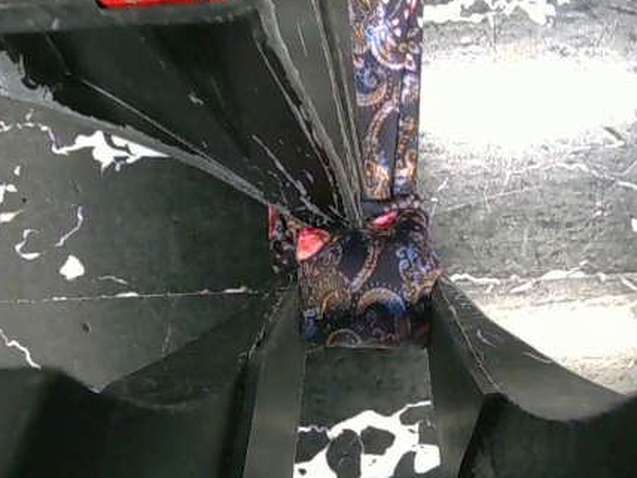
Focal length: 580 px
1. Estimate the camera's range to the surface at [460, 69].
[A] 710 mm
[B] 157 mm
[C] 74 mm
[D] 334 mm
B
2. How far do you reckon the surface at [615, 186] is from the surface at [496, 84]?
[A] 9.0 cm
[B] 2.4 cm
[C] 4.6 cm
C
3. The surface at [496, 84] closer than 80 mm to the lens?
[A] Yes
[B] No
B
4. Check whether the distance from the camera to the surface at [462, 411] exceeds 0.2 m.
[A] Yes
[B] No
B
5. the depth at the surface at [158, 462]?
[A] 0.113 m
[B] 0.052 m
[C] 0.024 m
B
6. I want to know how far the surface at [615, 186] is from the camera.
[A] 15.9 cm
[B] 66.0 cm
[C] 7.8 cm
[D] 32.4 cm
A
